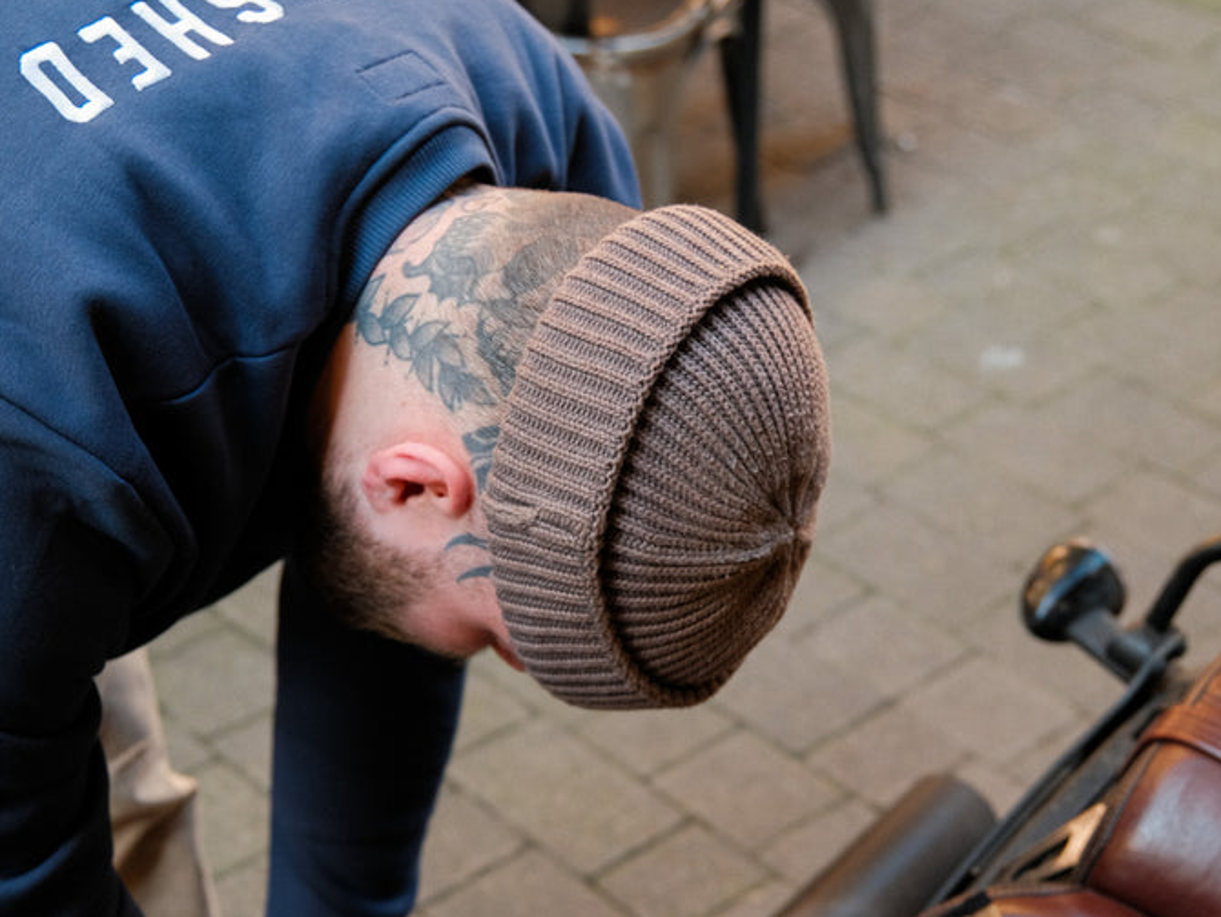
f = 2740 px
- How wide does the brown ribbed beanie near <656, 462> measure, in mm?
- approx. 173 mm
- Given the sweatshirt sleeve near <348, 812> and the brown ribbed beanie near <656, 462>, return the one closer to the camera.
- the brown ribbed beanie
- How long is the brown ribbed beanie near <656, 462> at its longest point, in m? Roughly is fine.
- approx. 0.27 m
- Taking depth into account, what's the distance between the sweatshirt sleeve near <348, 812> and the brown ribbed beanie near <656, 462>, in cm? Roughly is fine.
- approx. 52 cm
